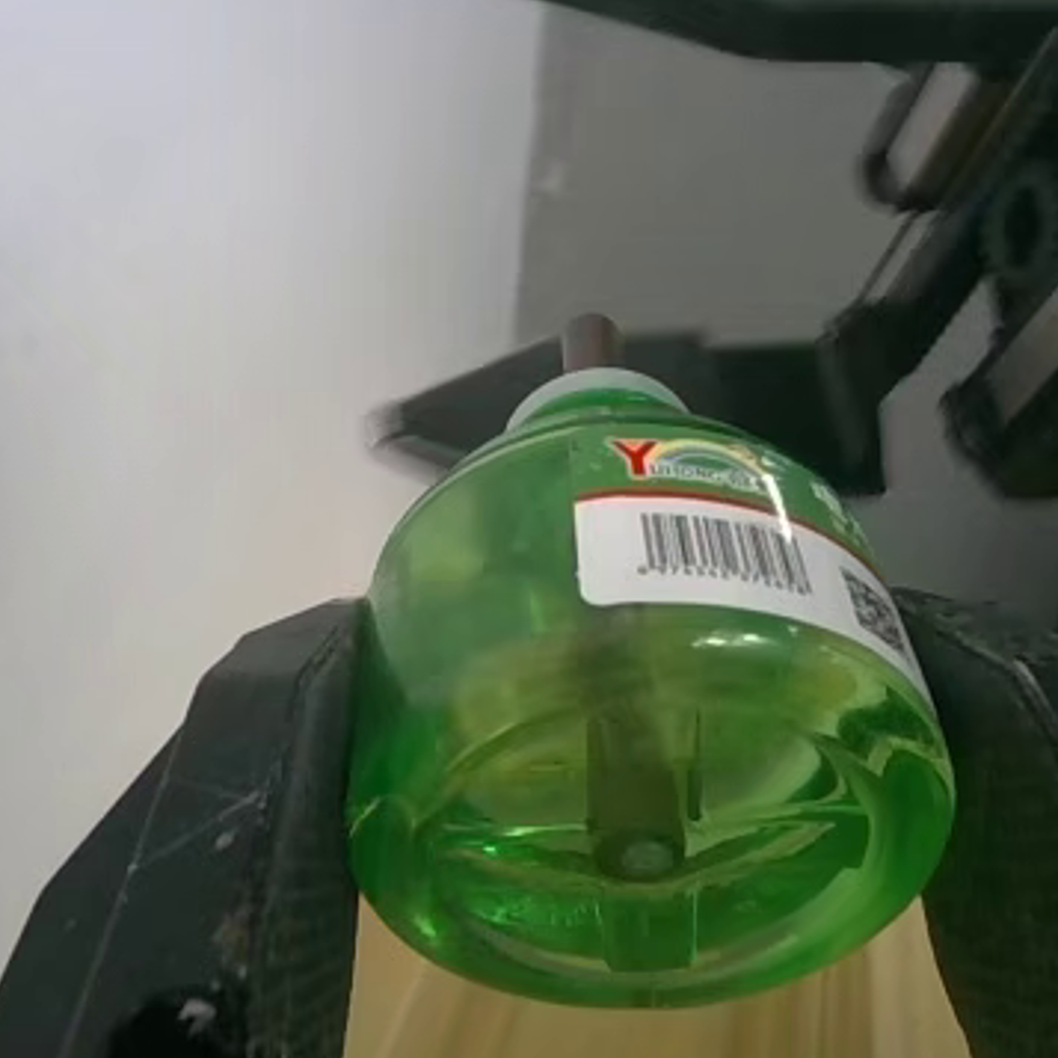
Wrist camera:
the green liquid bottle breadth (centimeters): 4
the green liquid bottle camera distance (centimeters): 8
